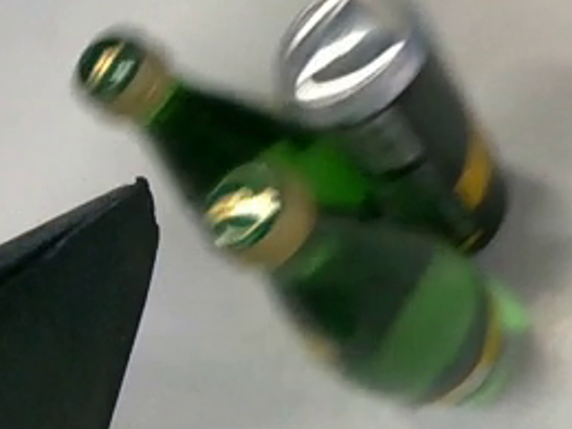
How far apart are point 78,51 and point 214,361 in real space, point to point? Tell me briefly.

22.8 centimeters

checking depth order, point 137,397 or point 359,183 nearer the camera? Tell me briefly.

point 359,183

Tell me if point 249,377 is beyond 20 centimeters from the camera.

yes

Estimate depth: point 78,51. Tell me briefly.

It's about 55.9 centimeters away.

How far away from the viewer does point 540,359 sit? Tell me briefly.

I'd estimate 37.3 centimeters.

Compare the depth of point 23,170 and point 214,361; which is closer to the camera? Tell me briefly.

Point 214,361, it seems.

